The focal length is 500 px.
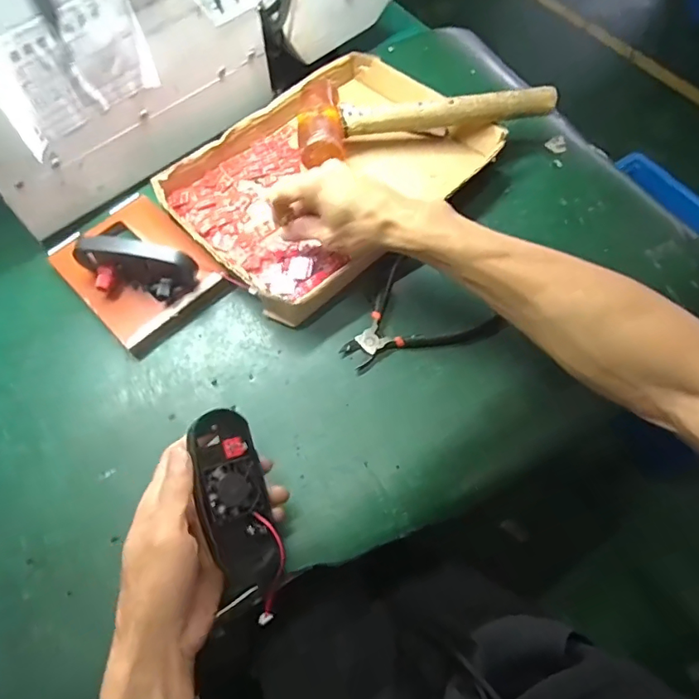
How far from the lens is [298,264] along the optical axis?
50.2cm

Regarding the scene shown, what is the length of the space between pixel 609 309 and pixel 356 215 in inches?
7.98

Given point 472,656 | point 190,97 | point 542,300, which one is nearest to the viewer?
point 542,300

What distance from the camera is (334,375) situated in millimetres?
460

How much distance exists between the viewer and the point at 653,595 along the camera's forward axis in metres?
0.57

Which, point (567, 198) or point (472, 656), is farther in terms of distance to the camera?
point (567, 198)

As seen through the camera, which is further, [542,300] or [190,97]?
[190,97]

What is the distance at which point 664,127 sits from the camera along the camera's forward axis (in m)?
1.63

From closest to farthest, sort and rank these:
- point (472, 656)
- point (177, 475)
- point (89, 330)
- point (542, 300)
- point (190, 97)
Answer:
point (177, 475), point (542, 300), point (472, 656), point (89, 330), point (190, 97)

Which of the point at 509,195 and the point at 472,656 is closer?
the point at 472,656

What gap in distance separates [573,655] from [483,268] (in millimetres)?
339

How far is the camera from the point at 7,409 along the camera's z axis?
451 mm

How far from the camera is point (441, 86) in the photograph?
688mm

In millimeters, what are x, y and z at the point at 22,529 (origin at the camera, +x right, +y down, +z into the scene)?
(-270, 149, 399)

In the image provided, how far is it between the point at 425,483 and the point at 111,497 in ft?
0.87

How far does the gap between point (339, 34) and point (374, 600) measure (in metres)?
0.63

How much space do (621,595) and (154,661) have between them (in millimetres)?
529

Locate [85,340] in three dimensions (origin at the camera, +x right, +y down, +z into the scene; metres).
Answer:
(-0.257, -0.008, 0.477)

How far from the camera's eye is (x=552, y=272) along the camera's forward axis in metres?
0.36

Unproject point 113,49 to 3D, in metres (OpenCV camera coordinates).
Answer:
(-0.210, -0.267, 0.443)

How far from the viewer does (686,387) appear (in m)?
0.34

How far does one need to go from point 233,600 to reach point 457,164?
18.87 inches

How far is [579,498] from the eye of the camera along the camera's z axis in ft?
2.01
